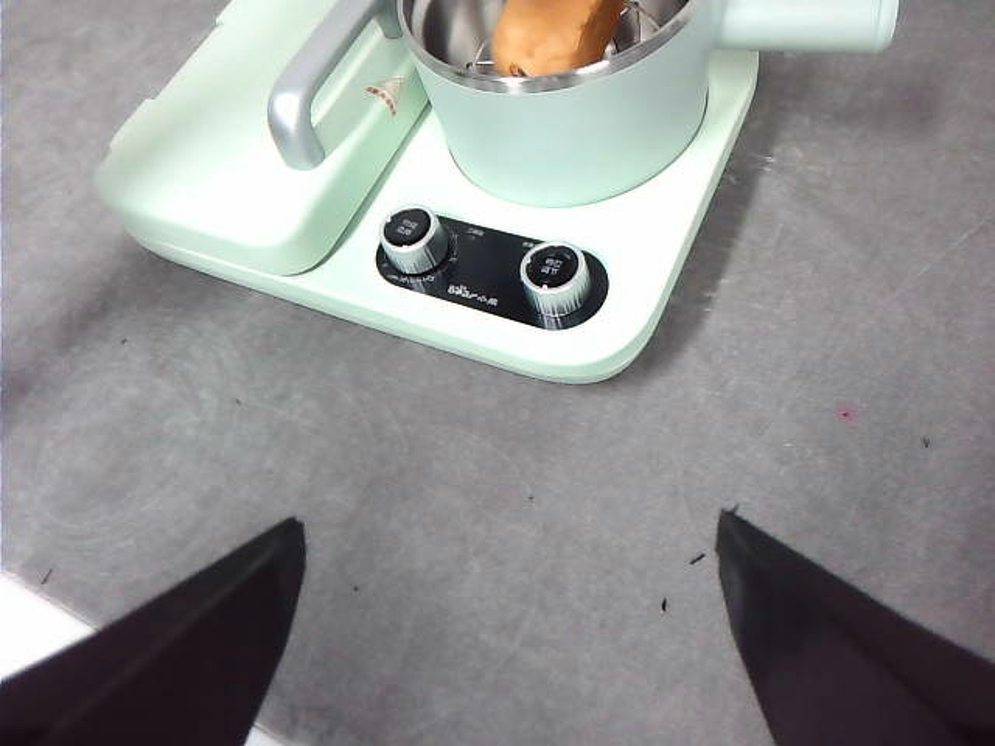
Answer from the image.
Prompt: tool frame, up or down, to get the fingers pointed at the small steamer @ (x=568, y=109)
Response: up

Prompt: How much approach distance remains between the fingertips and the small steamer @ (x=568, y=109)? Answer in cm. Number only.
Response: 24.2

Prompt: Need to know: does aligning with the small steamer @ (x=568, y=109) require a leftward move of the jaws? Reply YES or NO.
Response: NO.

